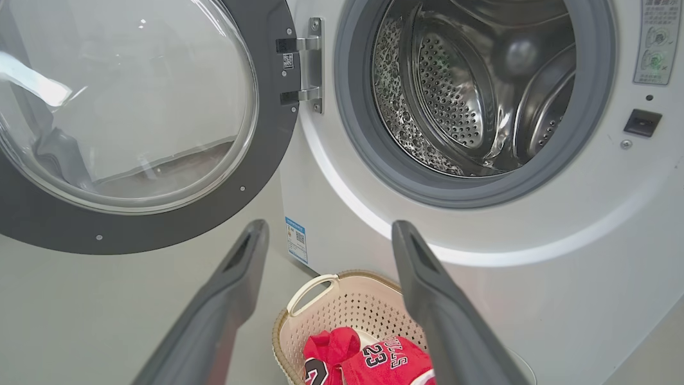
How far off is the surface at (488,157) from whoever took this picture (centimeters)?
72.6 centimeters.
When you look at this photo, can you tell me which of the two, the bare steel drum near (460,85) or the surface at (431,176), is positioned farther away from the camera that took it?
The bare steel drum near (460,85).
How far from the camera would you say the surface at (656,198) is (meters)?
0.280 meters.
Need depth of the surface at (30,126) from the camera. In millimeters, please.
267 millimeters.
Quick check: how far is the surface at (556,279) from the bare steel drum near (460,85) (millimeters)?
472 millimeters.
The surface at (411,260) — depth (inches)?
3.4 inches.
